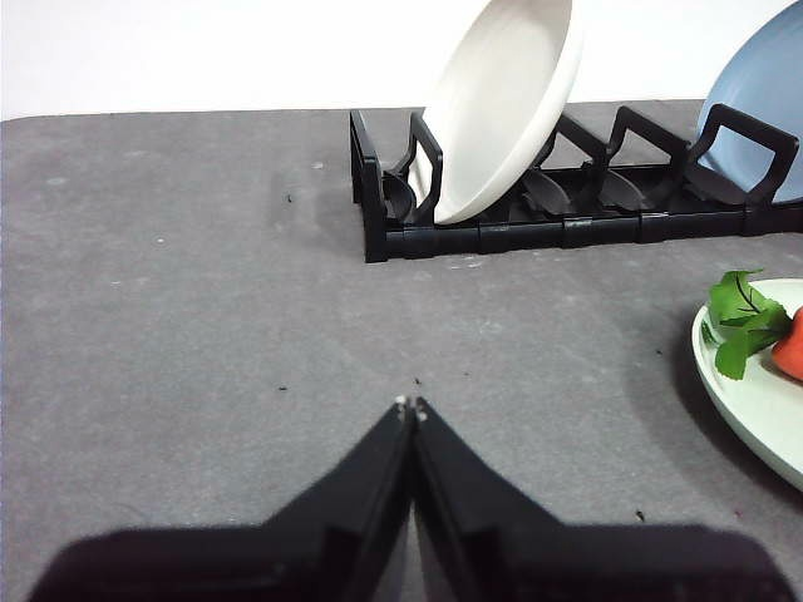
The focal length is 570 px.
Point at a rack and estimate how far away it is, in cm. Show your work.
Location: (592, 203)
Edge pixels: (575, 120), (577, 246)
Size in pixels = sqrt((577 - 575)^2 + (246 - 120)^2) = 126 px
Physical size: about 10.3 cm
Distance = focal length * physical size / size in pixels = 570 * 10.3 / 126 = 46.6 cm
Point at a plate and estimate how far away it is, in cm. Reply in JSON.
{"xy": [759, 404], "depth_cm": 30.2}
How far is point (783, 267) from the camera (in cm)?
42.4
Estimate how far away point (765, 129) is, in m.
0.460
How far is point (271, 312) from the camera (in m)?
0.361
